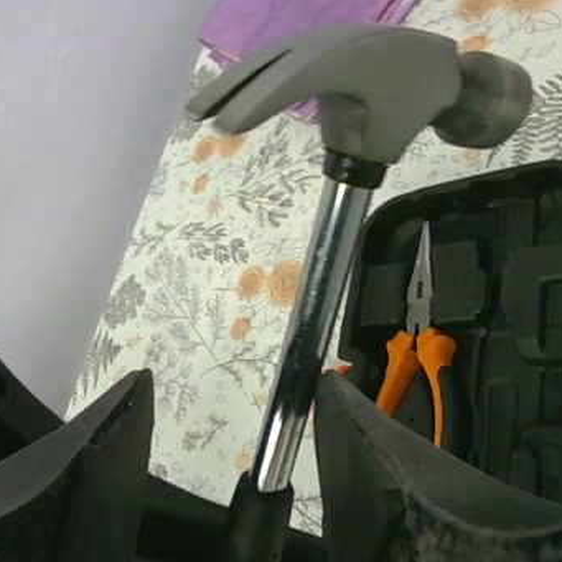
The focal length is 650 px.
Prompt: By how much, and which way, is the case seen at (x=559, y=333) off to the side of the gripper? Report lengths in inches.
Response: 6 inches to the right.

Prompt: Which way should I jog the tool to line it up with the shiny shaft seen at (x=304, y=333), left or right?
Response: Right.

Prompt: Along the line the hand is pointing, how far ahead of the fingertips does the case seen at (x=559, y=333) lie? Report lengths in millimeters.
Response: About 115 millimeters.

